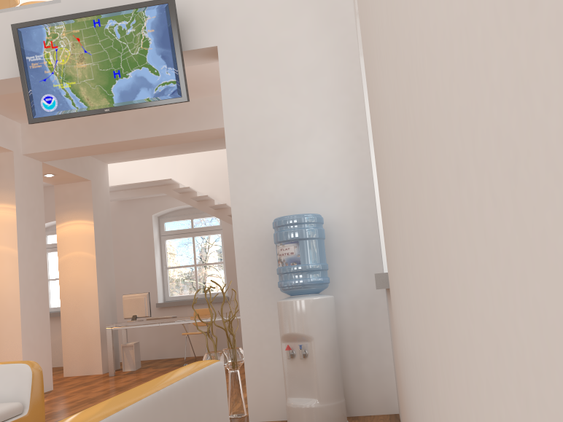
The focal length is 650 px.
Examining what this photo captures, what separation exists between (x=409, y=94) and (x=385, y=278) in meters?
2.51

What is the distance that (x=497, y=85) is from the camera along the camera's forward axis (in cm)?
32

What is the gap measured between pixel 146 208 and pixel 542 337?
11.9 metres

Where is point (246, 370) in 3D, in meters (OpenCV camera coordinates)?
(-0.27, 1.22, 4.93)

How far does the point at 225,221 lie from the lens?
1167 centimetres

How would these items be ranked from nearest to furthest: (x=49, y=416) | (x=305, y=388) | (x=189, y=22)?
1. (x=305, y=388)
2. (x=189, y=22)
3. (x=49, y=416)

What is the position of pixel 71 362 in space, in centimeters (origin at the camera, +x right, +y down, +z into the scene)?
(-321, 232, 978)

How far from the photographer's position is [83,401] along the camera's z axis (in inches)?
268

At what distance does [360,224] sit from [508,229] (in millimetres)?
4631

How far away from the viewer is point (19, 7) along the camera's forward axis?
5.59 meters

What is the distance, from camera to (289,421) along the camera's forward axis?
4.48 metres

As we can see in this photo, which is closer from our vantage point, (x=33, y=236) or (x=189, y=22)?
(x=189, y=22)

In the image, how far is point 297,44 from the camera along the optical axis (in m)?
5.17

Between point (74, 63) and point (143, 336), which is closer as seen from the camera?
point (74, 63)

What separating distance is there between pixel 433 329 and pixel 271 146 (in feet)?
14.1

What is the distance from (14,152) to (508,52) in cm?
837

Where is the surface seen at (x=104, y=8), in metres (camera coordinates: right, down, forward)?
(-1.42, -1.62, 5.15)

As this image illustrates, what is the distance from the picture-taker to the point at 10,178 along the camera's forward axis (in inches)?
309

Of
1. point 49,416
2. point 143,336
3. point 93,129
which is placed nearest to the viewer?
point 49,416

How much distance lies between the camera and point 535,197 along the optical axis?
0.89ft

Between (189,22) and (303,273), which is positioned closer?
(303,273)

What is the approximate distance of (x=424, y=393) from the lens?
1245 mm

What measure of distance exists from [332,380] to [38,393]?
1.94 meters
